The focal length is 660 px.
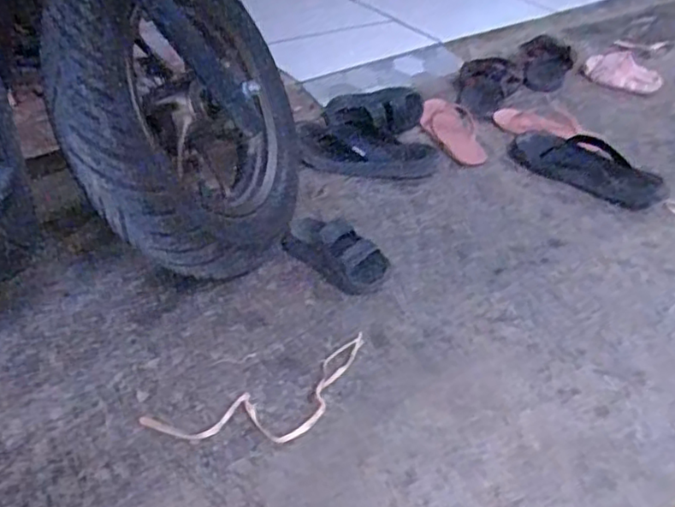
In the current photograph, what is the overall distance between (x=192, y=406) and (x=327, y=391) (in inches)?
6.54

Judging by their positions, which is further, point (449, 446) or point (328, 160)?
point (328, 160)

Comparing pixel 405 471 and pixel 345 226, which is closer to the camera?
pixel 405 471

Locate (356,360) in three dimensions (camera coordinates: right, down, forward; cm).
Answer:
(2.5, 14.1, 87.0)

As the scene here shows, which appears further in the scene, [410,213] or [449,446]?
[410,213]

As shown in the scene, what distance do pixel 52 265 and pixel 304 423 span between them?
48.3 centimetres

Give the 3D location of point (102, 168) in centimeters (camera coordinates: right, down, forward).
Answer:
(-26.9, -9.7, 75.7)

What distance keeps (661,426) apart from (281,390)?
1.528 ft

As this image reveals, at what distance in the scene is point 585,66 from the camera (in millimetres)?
1575

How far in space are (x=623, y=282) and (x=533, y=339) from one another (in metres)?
0.213

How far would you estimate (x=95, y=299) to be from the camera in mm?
971

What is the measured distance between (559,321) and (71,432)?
2.156 feet

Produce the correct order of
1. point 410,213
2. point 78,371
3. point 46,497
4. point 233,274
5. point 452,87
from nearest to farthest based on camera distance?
point 46,497
point 78,371
point 233,274
point 410,213
point 452,87

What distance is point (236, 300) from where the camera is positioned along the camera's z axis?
3.177 ft

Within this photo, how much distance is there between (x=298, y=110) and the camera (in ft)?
4.719

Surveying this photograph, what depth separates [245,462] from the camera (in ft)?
2.466

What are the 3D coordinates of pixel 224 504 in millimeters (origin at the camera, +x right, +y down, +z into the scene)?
(-121, 268, 710)

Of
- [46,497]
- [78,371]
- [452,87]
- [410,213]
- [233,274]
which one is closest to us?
[46,497]

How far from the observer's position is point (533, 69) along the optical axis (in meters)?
1.549

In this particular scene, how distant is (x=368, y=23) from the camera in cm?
179.3

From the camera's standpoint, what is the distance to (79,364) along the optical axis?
0.878 metres

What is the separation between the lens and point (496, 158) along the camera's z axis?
51.35 inches

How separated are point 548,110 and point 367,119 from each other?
16.89 inches
